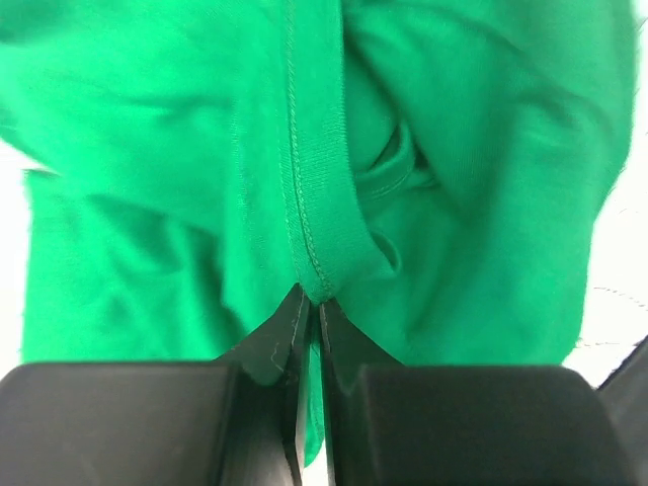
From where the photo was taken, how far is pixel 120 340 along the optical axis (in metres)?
0.19

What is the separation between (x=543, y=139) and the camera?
0.12m

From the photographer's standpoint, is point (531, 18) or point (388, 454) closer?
point (388, 454)

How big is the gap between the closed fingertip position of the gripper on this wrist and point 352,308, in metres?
0.02

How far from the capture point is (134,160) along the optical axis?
15.6 cm

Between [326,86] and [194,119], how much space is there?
5.9 cm

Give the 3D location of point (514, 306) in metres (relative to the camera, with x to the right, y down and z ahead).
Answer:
(0.070, 0.021, 0.139)

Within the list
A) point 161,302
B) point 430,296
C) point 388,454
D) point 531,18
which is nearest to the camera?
point 388,454

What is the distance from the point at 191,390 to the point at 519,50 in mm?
129

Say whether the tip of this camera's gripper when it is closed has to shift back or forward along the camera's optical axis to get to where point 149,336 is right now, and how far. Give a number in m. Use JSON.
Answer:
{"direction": "forward", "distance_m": 0.041}

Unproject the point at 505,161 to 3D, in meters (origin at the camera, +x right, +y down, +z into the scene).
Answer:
(0.061, -0.028, 0.128)

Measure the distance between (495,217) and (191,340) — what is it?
0.461 feet

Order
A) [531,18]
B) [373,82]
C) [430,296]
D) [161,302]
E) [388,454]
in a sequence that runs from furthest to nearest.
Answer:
[161,302] > [430,296] > [373,82] > [531,18] > [388,454]

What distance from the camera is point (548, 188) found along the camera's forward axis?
0.12m

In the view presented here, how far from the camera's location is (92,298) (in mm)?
192

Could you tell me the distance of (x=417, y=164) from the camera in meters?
0.15

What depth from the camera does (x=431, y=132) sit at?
138 millimetres

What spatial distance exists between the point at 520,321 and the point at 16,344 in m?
0.26

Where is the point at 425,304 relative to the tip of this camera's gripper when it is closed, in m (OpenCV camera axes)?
(0.047, 0.006, 0.016)

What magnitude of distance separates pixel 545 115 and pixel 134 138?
0.14 m

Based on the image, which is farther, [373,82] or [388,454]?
[373,82]

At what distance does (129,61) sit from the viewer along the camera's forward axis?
14.0cm

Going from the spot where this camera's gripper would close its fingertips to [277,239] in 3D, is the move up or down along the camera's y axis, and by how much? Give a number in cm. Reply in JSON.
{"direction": "up", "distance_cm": 2.1}

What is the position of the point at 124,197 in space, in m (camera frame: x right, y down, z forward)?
(-0.081, -0.021, 0.167)

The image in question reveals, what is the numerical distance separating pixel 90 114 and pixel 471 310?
0.16 m

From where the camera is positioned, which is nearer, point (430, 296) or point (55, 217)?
point (430, 296)

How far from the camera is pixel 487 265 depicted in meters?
0.14
